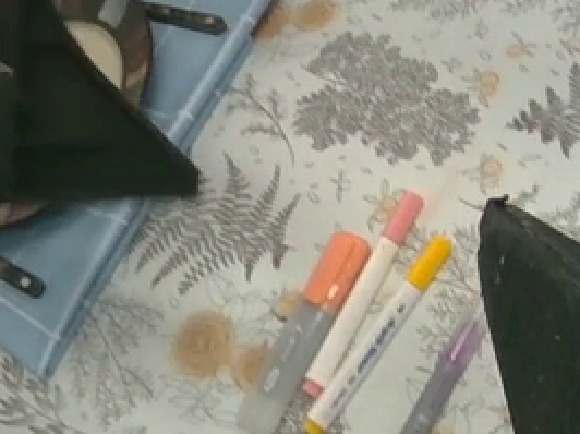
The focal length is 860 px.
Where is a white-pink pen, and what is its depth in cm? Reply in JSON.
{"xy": [400, 225], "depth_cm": 47.3}
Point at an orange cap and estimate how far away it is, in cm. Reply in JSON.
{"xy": [345, 254], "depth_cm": 46.9}
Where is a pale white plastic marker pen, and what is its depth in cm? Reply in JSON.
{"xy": [365, 356], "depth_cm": 44.2}
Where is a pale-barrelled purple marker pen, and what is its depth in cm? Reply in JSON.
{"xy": [467, 336], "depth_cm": 42.3}
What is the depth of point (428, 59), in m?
0.53
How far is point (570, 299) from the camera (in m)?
0.11
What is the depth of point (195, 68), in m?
0.61
